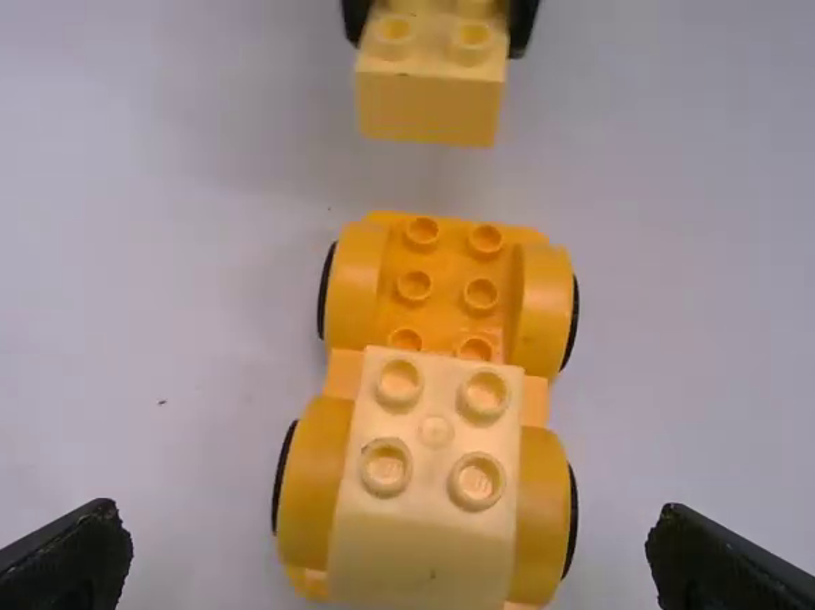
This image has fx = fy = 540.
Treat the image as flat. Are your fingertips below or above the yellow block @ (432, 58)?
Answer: below
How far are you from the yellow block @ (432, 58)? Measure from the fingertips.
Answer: roughly 9.5 cm
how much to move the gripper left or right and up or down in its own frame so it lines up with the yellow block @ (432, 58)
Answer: 1.0 cm right, then 7.6 cm up
